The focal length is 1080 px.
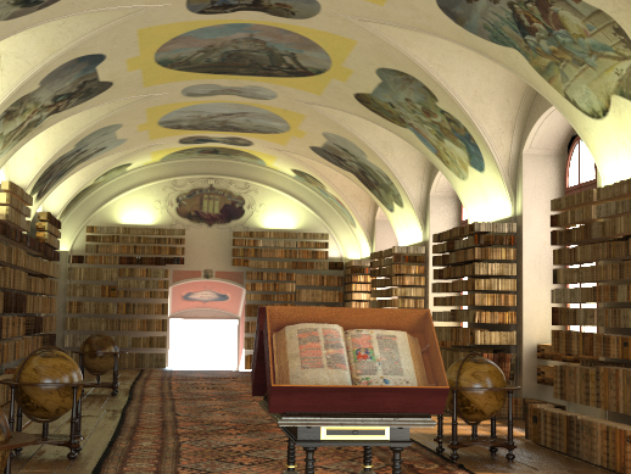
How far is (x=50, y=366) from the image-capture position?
46.4ft

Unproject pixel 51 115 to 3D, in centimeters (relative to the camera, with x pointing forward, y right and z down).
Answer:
(2394, -586, -271)

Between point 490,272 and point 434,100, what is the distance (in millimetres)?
3692

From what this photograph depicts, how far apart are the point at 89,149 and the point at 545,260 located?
47.4 feet

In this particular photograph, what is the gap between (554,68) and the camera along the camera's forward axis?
16807mm

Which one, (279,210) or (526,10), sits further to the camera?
(279,210)

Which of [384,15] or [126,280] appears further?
[126,280]

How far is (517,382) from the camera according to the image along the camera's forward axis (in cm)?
2175

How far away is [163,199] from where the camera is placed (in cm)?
3844

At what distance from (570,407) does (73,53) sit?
11769mm

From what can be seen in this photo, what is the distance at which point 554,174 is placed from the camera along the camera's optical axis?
21777mm

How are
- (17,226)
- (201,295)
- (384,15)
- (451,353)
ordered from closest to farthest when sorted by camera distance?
(384,15) → (451,353) → (17,226) → (201,295)

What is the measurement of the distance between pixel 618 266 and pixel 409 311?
725cm

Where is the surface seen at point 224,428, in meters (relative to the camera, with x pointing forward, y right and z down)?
(18.10, -1.51, 3.16)

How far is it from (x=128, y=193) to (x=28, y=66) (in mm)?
18515

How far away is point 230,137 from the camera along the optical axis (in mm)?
34186

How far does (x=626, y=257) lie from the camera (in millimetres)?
14847

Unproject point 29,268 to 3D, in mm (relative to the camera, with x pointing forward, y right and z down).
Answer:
(28259, -7443, 816)

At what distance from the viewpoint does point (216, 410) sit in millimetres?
21443

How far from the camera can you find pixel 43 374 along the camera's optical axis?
14069 millimetres

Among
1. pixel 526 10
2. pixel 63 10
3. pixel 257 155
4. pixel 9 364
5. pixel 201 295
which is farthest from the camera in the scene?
pixel 201 295

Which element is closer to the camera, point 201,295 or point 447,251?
point 447,251

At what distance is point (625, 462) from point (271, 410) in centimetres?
741
